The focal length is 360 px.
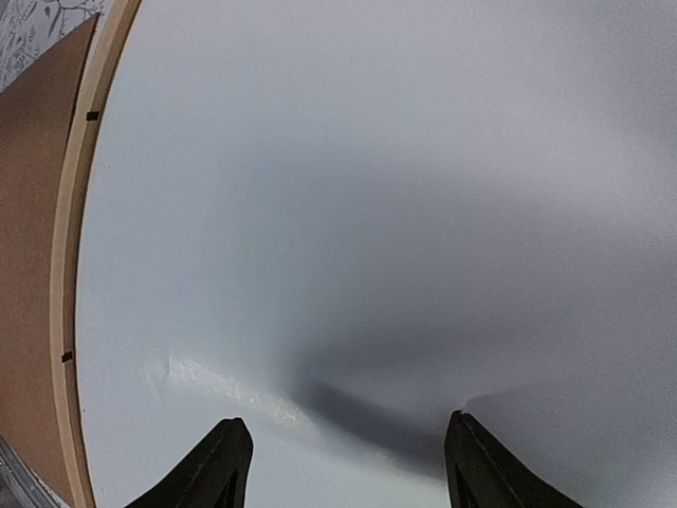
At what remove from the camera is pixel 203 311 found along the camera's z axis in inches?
4.69

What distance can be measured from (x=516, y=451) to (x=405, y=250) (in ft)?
0.222

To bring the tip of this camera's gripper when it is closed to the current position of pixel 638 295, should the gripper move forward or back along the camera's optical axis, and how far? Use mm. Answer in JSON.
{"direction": "back", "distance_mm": 19}

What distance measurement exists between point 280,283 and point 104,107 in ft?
0.430

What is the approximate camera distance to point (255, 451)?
0.113 meters

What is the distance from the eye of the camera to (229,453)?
0.078m

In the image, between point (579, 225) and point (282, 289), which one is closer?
point (579, 225)

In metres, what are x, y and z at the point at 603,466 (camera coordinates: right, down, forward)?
(0.080, 0.065, 0.076)

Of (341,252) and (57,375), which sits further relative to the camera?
(57,375)

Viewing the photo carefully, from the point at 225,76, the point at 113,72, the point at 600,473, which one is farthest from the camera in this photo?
the point at 113,72

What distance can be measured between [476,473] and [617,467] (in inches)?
2.16

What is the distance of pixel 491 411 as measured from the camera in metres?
0.088

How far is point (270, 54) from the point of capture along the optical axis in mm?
111

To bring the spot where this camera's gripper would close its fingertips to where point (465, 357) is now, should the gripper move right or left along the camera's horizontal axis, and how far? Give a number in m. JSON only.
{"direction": "right", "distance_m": 0.033}

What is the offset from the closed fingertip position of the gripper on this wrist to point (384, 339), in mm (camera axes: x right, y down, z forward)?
(11, -28, 5)

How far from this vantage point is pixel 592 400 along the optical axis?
0.258 feet

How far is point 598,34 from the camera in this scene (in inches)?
3.04

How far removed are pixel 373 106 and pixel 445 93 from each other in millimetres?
21

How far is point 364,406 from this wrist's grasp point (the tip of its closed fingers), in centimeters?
1.1

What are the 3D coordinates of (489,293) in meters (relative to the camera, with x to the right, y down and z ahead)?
(0.040, 0.011, 0.090)

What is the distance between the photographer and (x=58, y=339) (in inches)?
5.76

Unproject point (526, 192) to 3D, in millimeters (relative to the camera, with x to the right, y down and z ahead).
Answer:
(50, -16, 88)

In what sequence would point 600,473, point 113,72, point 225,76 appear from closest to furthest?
point 600,473 → point 225,76 → point 113,72

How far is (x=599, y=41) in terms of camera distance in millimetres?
77

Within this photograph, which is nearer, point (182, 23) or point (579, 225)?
point (579, 225)

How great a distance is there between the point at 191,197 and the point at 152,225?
23 mm

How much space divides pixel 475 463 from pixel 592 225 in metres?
0.068
